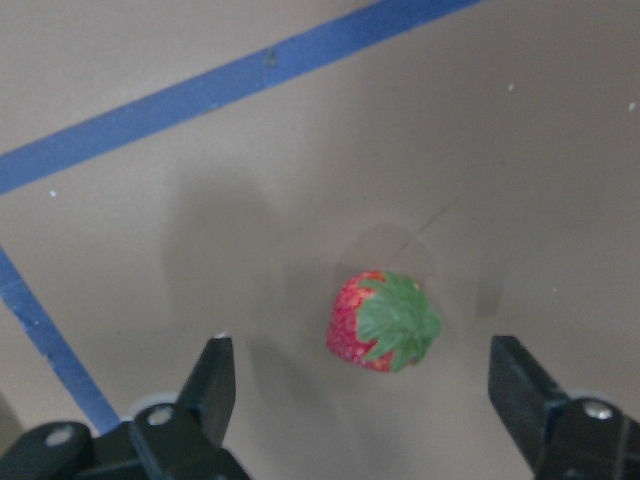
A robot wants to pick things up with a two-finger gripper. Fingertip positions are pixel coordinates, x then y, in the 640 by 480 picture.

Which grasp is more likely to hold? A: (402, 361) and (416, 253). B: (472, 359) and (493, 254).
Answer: A

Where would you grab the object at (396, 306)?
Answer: [[260, 310], [493, 311]]

